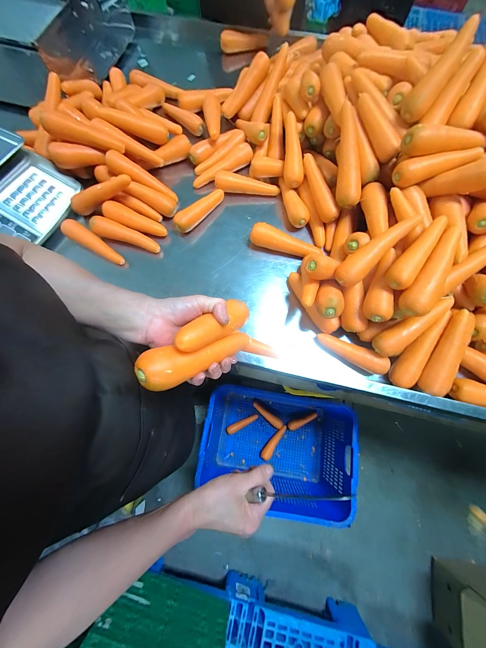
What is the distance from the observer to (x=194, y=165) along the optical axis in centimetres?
64.1

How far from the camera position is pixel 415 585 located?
36.53 inches

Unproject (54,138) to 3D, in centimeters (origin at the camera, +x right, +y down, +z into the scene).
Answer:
(-45.0, -44.2, 53.5)

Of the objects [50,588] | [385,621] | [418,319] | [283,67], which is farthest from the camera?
[385,621]

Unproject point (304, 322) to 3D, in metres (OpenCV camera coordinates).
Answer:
(0.140, -0.003, 0.510)

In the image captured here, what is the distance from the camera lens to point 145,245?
0.548 m

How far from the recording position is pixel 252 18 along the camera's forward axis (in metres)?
0.740

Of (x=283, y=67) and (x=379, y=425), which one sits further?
(x=379, y=425)

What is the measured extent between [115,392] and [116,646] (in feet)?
2.835

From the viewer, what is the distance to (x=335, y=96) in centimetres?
52.0

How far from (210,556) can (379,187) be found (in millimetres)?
1433

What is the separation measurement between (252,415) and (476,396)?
2.911ft

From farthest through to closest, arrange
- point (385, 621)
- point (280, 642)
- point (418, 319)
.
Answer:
point (385, 621) > point (280, 642) > point (418, 319)

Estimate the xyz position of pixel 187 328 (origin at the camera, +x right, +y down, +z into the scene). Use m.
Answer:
(-0.061, 0.005, 0.249)

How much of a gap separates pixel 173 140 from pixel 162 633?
143.3 centimetres

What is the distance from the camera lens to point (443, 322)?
16.21 inches

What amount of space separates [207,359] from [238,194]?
514 mm

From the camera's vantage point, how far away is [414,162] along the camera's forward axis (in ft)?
1.365

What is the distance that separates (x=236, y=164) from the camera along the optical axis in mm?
616

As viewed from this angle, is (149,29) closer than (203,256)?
No

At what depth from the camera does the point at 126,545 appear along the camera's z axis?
256mm

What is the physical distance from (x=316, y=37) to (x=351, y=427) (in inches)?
55.68
